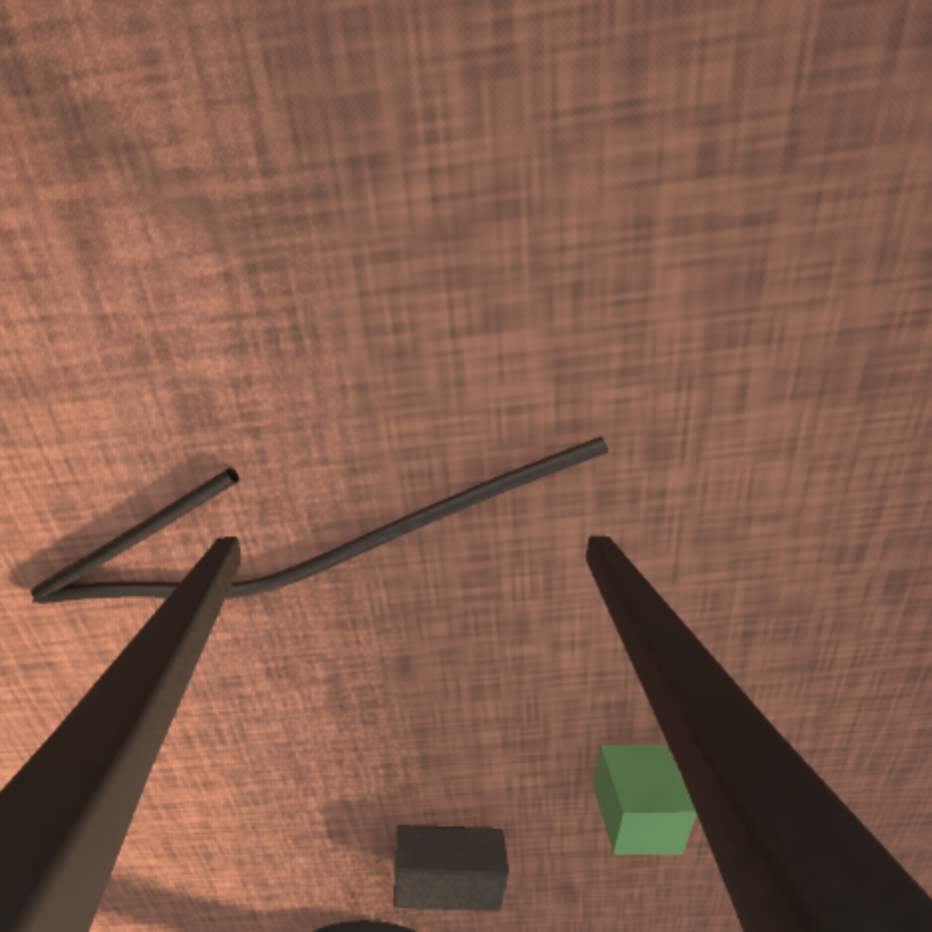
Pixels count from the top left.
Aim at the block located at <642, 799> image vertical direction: Down
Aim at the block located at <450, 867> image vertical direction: Down
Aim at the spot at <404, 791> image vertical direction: Down
